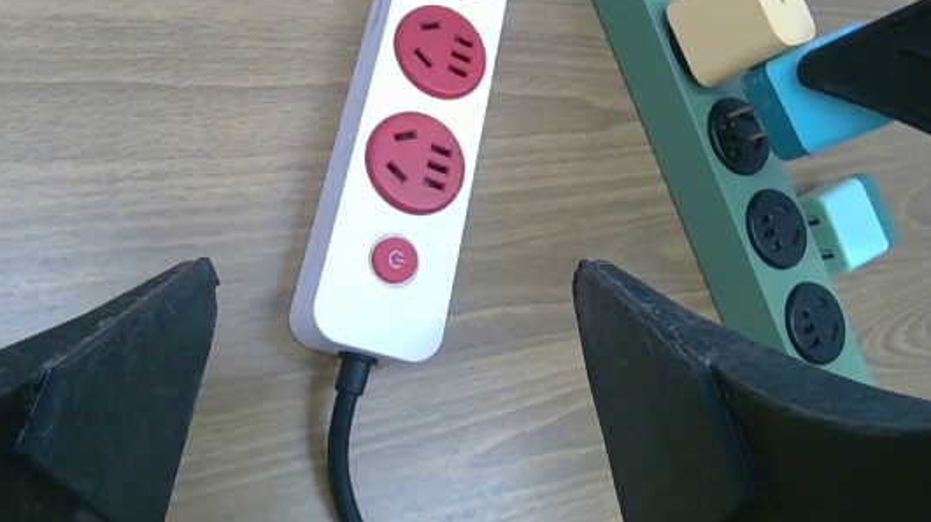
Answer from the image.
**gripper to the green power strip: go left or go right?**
Relative to my fingers, the green power strip is on my right.

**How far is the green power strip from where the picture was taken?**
The picture puts the green power strip at a depth of 298 mm.

